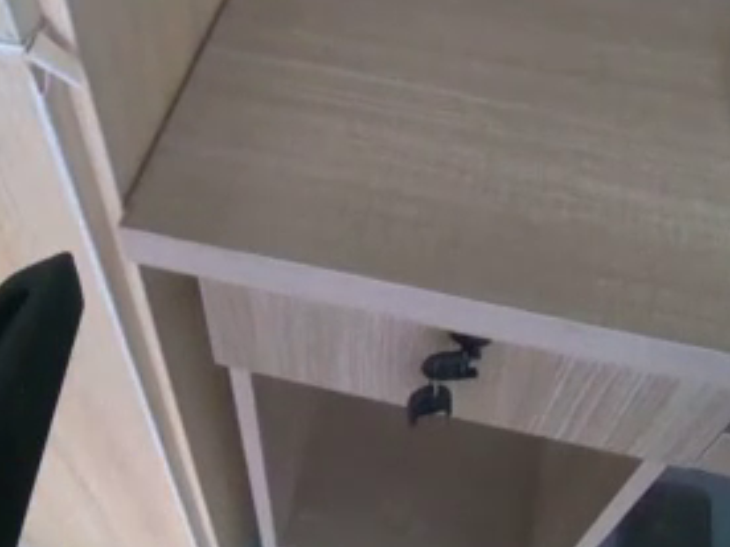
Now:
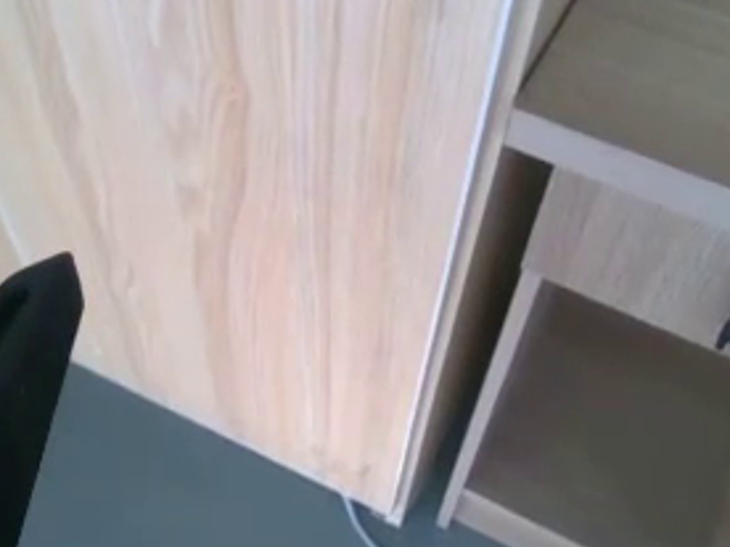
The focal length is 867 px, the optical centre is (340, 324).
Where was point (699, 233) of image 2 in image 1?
[359, 311]
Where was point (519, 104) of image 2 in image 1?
[127, 221]
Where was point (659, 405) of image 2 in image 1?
hidden
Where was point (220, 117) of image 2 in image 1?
out of view
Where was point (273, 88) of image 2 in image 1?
out of view
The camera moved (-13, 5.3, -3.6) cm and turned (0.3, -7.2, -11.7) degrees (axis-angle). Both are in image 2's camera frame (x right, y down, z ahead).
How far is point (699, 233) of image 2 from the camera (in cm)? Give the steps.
In image 1: (359, 311)
Lens distortion: small
Corrected for the turn = (359, 311) rotated by (-0.3, 7.2, 11.7) degrees = (470, 331)
Disparity in x = 470 - 699 = -229 px
Pixels from centre = 470 - 340 = 130 px
Depth = (focal length · move right - pixels from centre · move ahead) / disparity = (867 · (-13) - 130 · (-3.6)) / (-229) = (-11271 - (-468)) / (-229) = -10803 / (-229) = 47.2 cm
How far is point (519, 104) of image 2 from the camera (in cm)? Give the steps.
In image 1: (127, 221)
Lens distortion: small
Corrected for the turn = (127, 221) rotated by (-0.3, 7.2, 11.7) degrees = (263, 198)
Disparity in x = 263 - 519 = -256 px
Pixels from centre = 263 - 340 = -77 px
Depth = (focal length · move right - pixels from centre · move ahead) / disparity = (867 · (-13) - (-77) · (-3.6)) / (-256) = (-11271 - 277.2) / (-256) = -11548.2 / (-256) = 45.1 cm
